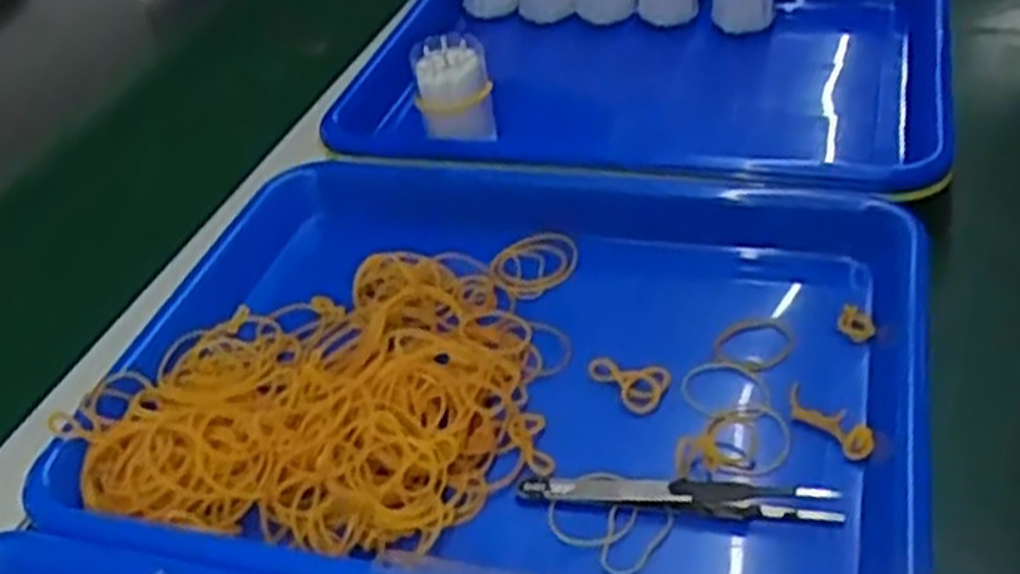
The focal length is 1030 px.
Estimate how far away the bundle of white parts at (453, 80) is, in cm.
54.9
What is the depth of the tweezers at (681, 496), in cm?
37.7
